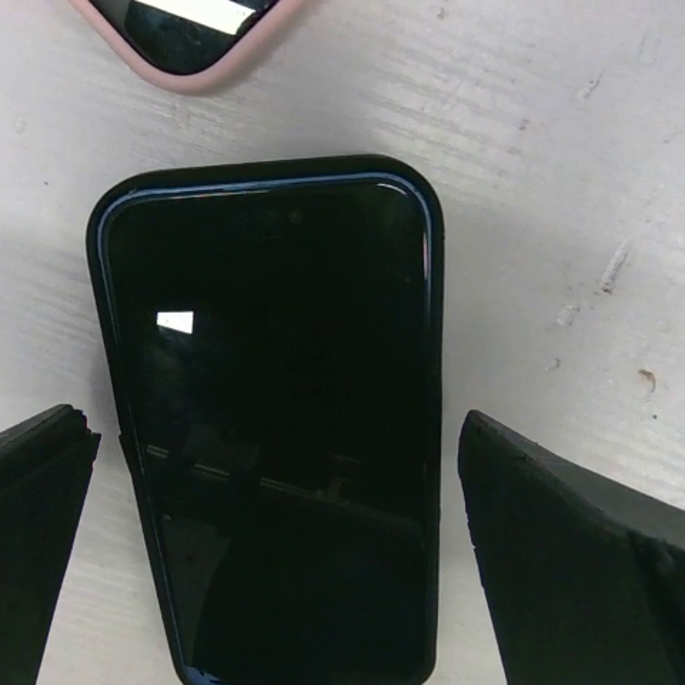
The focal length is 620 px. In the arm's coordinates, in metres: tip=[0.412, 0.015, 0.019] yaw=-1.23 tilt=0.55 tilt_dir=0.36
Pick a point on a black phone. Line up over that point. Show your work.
Black phone: at (274, 428)
Spot straight below the gripper: (269, 420)
Offset right in the picture ≈ 0.001 m
Offset up in the picture ≈ -0.001 m
Picture right, in the arm's axes = (cos(yaw), sin(yaw)) = (cos(-1.23), sin(-1.23)) = (0.334, -0.942)
Picture up, in the arm's axes = (-sin(yaw), cos(yaw)) = (0.942, 0.334)
Move = offset right * picture right + offset up * picture up = 0.001 * (0.334, -0.942) + (-0.001) * (0.942, 0.334) = (-0.001, -0.001) m
Target = tip + move = (0.412, 0.015) + (-0.001, -0.001) = (0.411, 0.014) m
Length of the move = sqrt((-0.001)^2 + (-0.001)^2) = 0.001 m
Lined up before moving (within 0.02 m)? 0.001 < 0.02, so yes
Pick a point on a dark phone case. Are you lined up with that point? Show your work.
Dark phone case: at (100, 286)
Spot straight below the gripper: (269, 420)
Offset right in the picture ≈ -0.037 m
Offset up in the picture ≈ 0.033 m
Picture right, in the arm's axes = (cos(yaw), sin(yaw)) = (cos(-1.23), sin(-1.23)) = (0.334, -0.942)
Picture up, in the arm's axes = (-sin(yaw), cos(yaw)) = (0.942, 0.334)
Move = offset right * picture right + offset up * picture up = -0.037 * (0.334, -0.942) + 0.033 * (0.942, 0.334) = (0.019, 0.046) m
Target = tip + move = (0.412, 0.015) + (0.019, 0.046) = (0.431, 0.061) m
Length of the move = sqrt(0.019^2 + 0.046^2) = 0.050 m
Lined up (within 0.02 m)? 0.050 >= 0.02, so no
